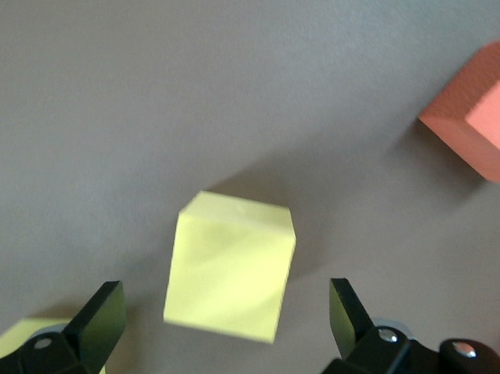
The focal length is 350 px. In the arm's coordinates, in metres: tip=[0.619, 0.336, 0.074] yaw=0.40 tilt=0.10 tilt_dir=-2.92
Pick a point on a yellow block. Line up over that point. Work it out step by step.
Yellow block: pixel (231, 267)
Spot straight below the gripper: (232, 270)
Error right in the image: about -0.001 m
Error up in the image: about 0.003 m
Image right, in the arm's axes = (cos(yaw), sin(yaw)) = (cos(0.40), sin(0.40)) = (0.921, 0.389)
Image up, in the arm's axes = (-sin(yaw), cos(yaw)) = (-0.389, 0.921)
Move = error right * image right + error up * image up = -0.001 * (0.921, 0.389) + 0.003 * (-0.389, 0.921) = (-0.002, 0.002) m
Target = tip + move = (0.619, 0.336) + (-0.002, 0.002) = (0.617, 0.338) m
Distance to move = sqrt((-0.002)^2 + 0.002^2) = 0.003 m
Lined up before the move (within 0.02 m)? 0.003 < 0.02, so yes
